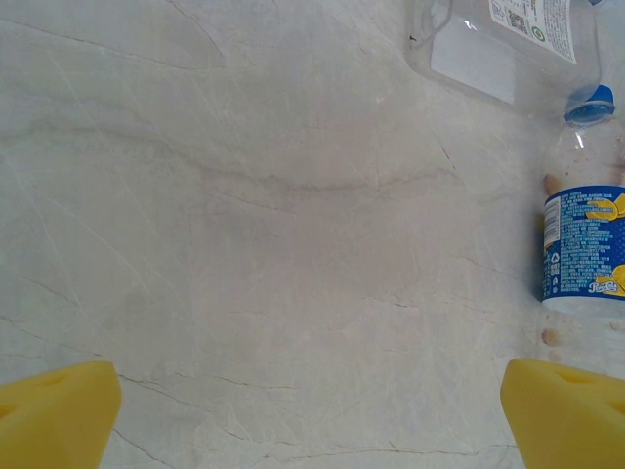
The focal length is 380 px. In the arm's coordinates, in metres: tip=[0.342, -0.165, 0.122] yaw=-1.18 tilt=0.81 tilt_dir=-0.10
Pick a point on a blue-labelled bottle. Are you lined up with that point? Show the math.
Blue-labelled bottle: pixel (586, 243)
Where the gripper would land if lowered straight down: (213, 356)
Offset right in the image: about 0.230 m
Offset up in the image: about 0.065 m
Image right, in the arm's axes = (cos(yaw), sin(yaw)) = (cos(-1.18), sin(-1.18)) = (0.381, -0.925)
Image up, in the arm's axes = (-sin(yaw), cos(yaw)) = (0.925, 0.381)
Move = offset right * image right + offset up * image up = 0.230 * (0.381, -0.925) + 0.065 * (0.925, 0.381) = (0.148, -0.188) m
Goal = tip + move = (0.342, -0.165) + (0.148, -0.188) = (0.490, -0.353) m
Length of the move = sqrt(0.148^2 + (-0.188)^2) = 0.239 m
Lined up (within 0.02 m)? 0.239 >= 0.02, so no
